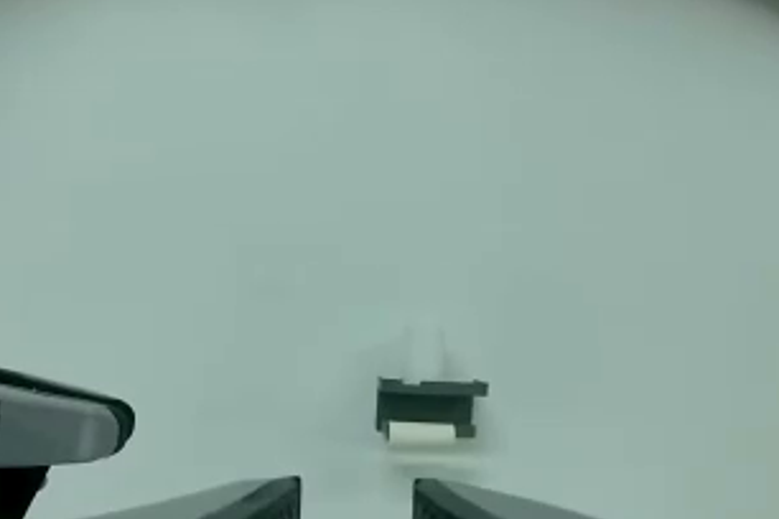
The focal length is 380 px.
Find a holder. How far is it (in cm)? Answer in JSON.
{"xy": [431, 408], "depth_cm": 63.9}
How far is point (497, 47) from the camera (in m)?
0.790
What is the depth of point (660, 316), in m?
0.666
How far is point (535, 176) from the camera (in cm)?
72.4
